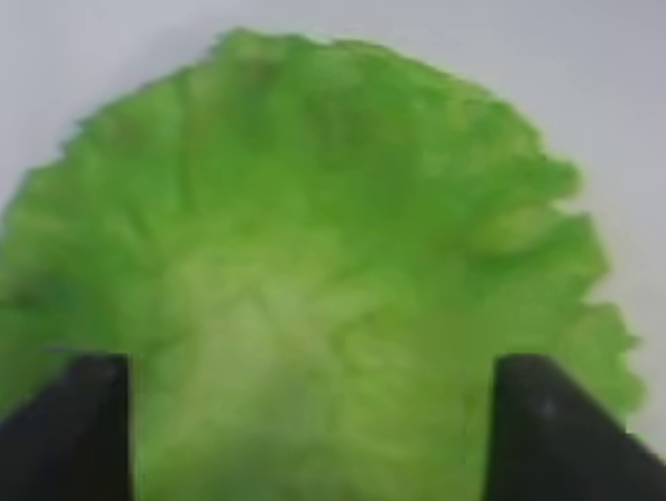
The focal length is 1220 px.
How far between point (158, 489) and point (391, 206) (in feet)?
0.206

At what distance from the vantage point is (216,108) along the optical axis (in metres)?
0.214

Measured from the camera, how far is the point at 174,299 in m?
0.214

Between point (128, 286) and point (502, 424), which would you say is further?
point (128, 286)

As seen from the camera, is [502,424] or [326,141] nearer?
[502,424]

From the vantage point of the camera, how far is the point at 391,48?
0.725 ft

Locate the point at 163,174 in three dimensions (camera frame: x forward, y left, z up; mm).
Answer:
(216, 30, 14)

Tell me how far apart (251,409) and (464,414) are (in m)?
0.036

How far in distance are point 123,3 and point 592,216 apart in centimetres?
9.7

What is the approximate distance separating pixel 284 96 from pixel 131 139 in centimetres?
2.9

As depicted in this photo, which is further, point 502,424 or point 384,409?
point 384,409

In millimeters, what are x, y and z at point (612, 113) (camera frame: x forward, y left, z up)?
(213, -49, 24)

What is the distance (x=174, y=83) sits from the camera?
0.718 feet

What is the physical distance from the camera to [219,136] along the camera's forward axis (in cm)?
21.4

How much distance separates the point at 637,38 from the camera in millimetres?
212

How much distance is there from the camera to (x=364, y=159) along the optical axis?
208 mm

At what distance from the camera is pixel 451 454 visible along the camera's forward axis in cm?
20.2

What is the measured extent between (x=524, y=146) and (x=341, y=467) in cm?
6.2

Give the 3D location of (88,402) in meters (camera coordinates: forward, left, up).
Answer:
(0.104, 0.021, -0.013)

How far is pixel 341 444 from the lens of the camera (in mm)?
206
